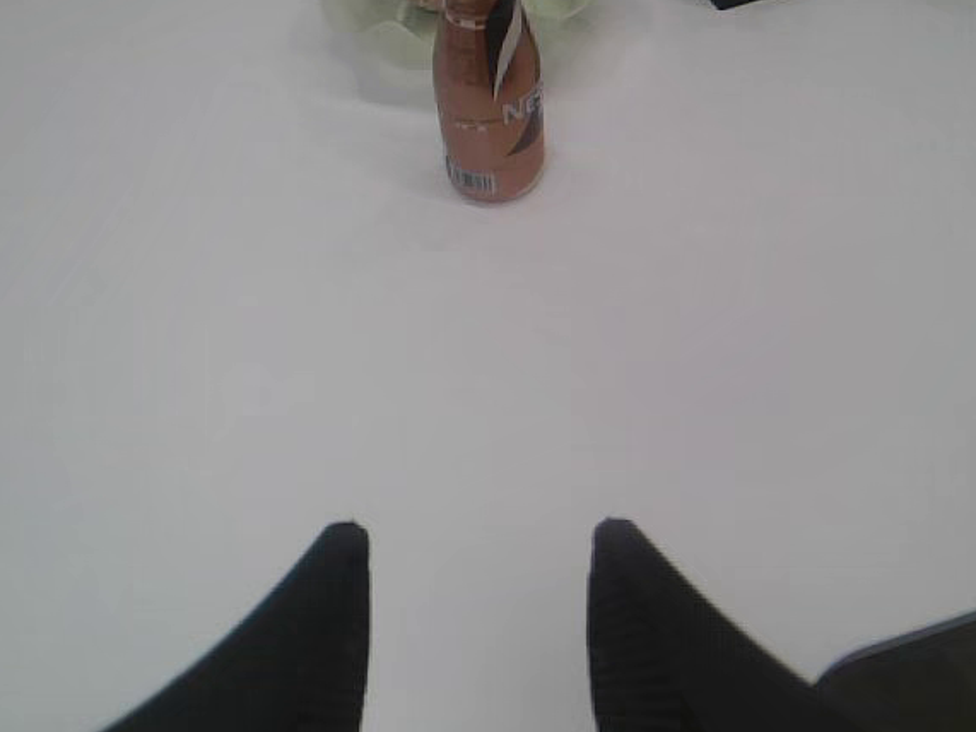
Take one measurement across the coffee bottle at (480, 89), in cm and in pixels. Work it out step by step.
Physical size ~ 5.5 cm
Endpoints: (435, 93), (541, 86)
Size in pixels = sqrt((541 - 435)**2 + (93 - 86)**2) = 106 px
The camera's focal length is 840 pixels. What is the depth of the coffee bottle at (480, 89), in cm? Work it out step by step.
Depth = focal length * physical size / size in pixels = 840 * 5.5 / 106 = 43.6 cm
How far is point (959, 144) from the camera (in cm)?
47.2
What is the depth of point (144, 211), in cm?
51.7
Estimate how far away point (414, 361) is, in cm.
42.6
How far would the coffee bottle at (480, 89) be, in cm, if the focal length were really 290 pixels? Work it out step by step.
Depth = focal length * physical size / size in pixels = 290 * 5.5 / 106 = 15.0 cm
